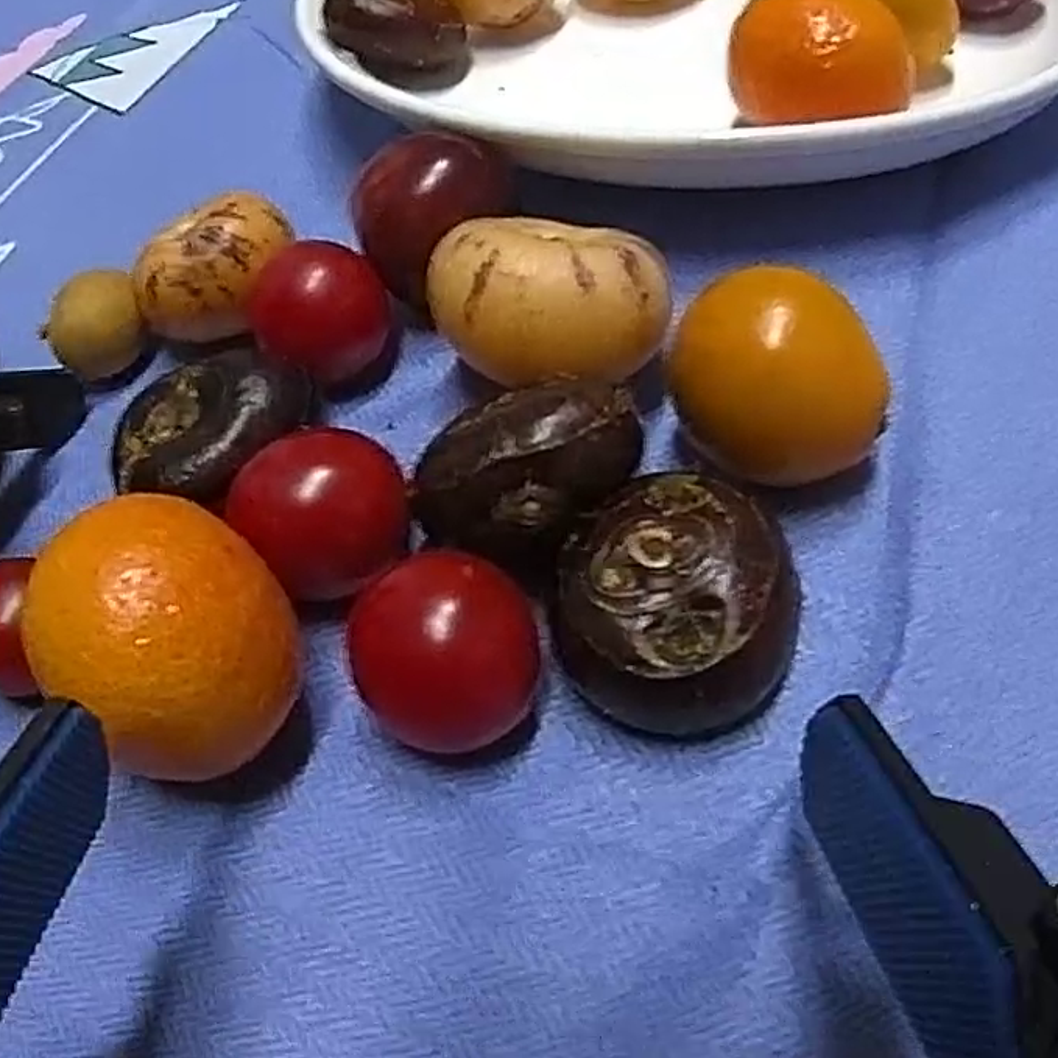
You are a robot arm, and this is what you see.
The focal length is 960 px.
Operator: Would pushing the dark brown fruit @ (678, 606) to the right, as seen from the camera, move it toward the red tomato @ (444, 655)?
Robot: No.
Operator: Sweeping across the image from its left edge, which of the dark brown fruit @ (678, 606) or the red tomato @ (444, 655) would the gripper draw level with first?
Robot: The red tomato.
